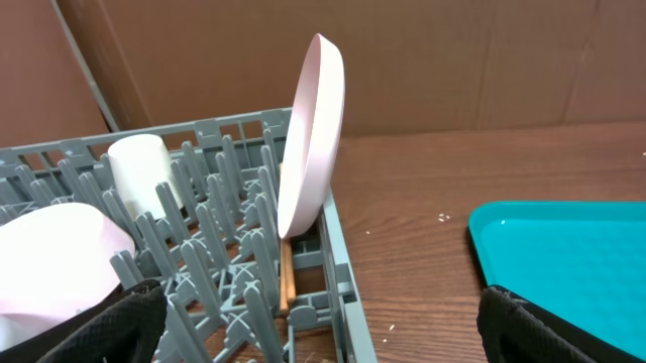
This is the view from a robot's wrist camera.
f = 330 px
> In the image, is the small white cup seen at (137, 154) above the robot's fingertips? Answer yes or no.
Yes
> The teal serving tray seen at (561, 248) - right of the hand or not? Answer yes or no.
Yes
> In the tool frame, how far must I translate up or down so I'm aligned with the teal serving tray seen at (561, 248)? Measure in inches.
Down: 5.0 inches
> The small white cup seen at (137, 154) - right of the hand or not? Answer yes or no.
No
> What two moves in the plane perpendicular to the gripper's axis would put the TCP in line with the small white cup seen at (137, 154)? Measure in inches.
Left: 8.0 inches; down: 2.2 inches
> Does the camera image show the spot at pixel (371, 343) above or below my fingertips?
Below
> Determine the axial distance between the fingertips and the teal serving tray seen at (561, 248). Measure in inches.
7.4 inches
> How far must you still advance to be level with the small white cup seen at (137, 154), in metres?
0.261 metres
